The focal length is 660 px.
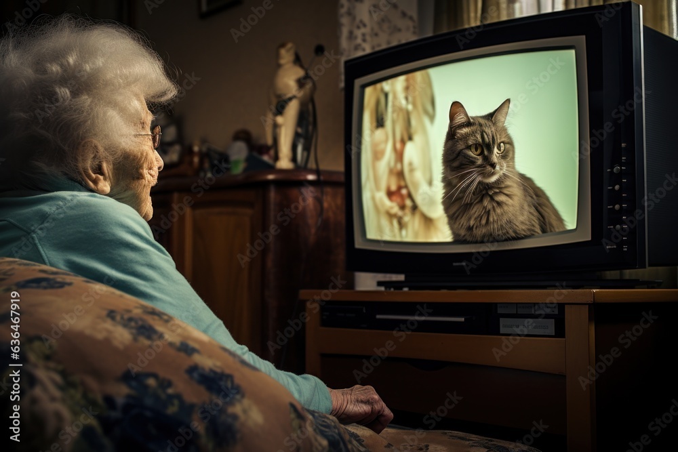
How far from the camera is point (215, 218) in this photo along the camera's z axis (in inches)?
93.8

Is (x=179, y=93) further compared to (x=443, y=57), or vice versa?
(x=443, y=57)

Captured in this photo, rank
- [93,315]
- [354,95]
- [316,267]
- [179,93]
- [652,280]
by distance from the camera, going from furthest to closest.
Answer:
[316,267] → [354,95] → [652,280] → [179,93] → [93,315]

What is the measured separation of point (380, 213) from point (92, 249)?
116cm

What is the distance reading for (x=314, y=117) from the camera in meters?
2.50

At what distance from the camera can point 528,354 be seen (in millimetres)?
1322

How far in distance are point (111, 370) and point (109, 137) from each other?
531 millimetres

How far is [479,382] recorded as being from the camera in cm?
146

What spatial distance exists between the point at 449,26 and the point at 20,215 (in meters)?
1.81

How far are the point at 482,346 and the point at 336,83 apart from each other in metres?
1.66

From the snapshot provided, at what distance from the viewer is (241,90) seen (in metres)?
3.27

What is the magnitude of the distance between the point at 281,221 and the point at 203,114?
5.08 feet

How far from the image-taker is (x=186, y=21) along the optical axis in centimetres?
366

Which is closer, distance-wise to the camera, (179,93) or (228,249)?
(179,93)

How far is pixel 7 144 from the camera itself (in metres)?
0.87

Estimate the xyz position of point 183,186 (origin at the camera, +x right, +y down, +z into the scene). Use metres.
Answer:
(-0.59, -0.15, 2.50)

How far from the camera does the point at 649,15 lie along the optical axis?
1.72 m

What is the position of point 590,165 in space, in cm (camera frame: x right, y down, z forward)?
(53, -13, 138)

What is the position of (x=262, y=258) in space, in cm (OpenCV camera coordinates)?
(-25, 11, 217)

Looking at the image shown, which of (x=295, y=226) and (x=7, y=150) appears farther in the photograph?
(x=295, y=226)

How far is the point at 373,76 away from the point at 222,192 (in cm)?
78

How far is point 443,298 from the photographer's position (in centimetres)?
147

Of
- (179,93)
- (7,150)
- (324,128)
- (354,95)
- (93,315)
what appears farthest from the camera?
(324,128)
